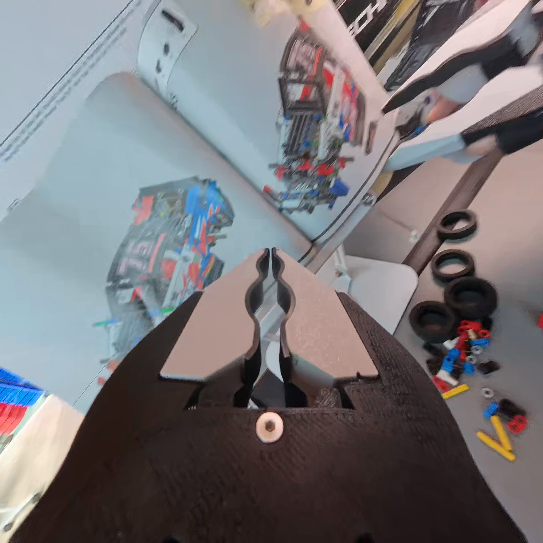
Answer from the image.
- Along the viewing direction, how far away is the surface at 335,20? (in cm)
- 21.3 cm
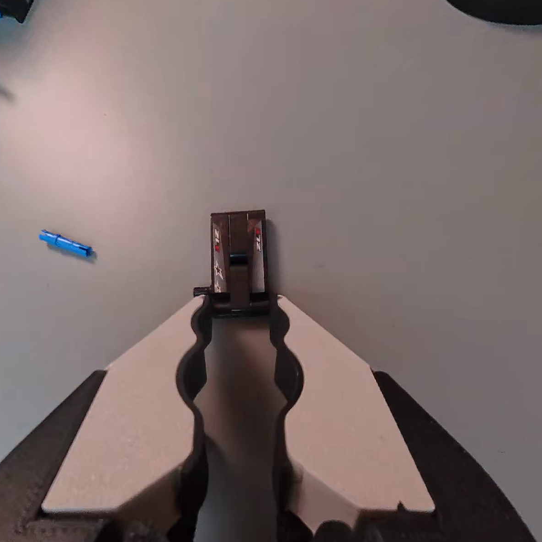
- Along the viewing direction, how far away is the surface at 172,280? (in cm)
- 16.1 cm
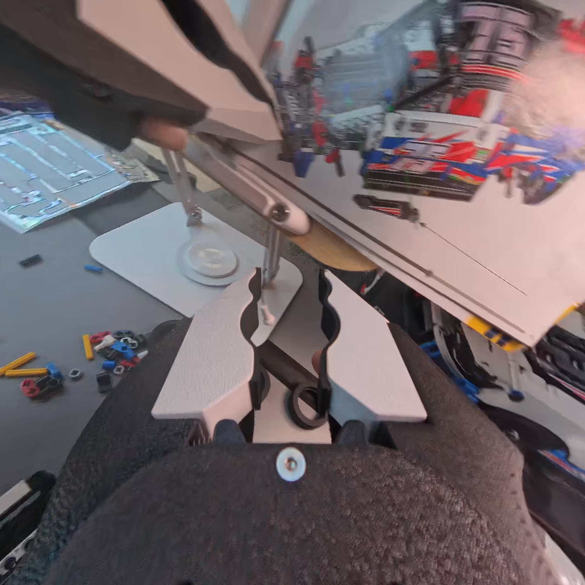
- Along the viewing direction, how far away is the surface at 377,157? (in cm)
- 13.8 cm
